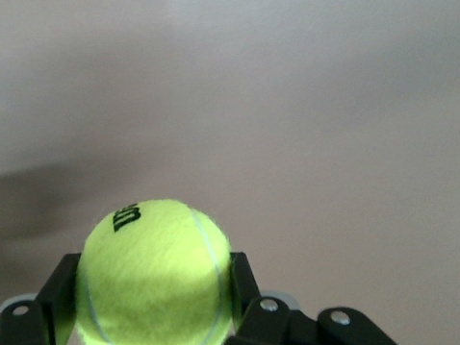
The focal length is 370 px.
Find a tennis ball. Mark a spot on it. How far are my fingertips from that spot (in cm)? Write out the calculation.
Where the fingertips would meet: pixel (154, 267), depth: about 16.4 cm
Tennis ball: pixel (154, 270), depth: about 12.8 cm
Ahead = object depth - fingertip depth = 12.8 - 16.4 = -3.6 cm
Right of the fingertips: about 0.2 cm
Down from the fingertips: about -1.2 cm
Total distance = sqrt(ahead^2 + right^2 + down^2) = sqrt((-3.6)^2 + 0.2^2 + (-1.2)^2) = 3.8 cm
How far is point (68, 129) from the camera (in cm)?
39.5
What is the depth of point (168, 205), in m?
0.152
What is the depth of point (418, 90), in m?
0.396
